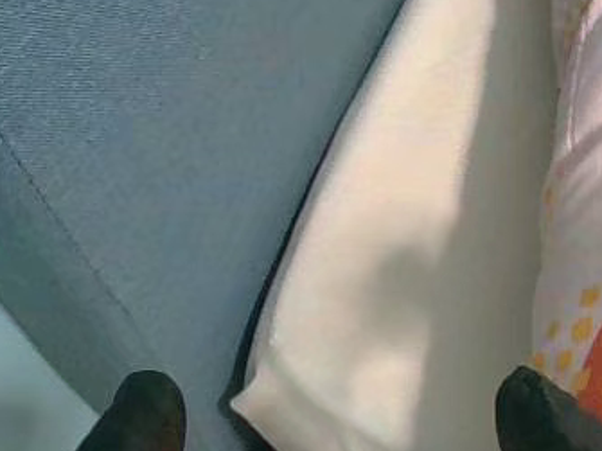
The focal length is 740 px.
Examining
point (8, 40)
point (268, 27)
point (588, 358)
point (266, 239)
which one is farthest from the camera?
point (266, 239)

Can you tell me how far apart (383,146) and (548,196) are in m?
0.11

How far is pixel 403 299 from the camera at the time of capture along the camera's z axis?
0.39 m

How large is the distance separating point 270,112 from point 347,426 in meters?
0.17

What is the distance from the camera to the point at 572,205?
12.88 inches

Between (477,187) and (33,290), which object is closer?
(33,290)

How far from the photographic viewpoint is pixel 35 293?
0.33 m

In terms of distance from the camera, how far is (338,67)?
0.44m

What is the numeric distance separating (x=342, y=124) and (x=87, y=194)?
8.95 inches

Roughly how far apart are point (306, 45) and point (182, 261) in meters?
0.13

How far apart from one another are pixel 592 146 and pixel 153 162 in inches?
7.55

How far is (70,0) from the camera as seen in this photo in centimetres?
23.6

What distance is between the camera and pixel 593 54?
0.37 metres

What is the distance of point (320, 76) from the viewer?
0.42 meters

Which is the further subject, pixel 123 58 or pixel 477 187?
pixel 477 187

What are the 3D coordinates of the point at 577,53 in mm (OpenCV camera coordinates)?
(140, -87, 385)

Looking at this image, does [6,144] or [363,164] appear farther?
[363,164]

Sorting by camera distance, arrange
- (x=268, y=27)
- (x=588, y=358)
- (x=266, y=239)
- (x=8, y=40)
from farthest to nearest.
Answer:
(x=266, y=239), (x=268, y=27), (x=588, y=358), (x=8, y=40)

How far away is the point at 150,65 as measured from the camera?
10.98 inches

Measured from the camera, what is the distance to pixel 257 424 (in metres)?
0.44

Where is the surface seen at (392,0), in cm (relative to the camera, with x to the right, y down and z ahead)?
(5.8, -14.2, 48.3)

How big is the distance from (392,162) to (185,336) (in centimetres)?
15.5

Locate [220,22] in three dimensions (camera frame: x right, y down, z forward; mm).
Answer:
(-34, -84, 312)
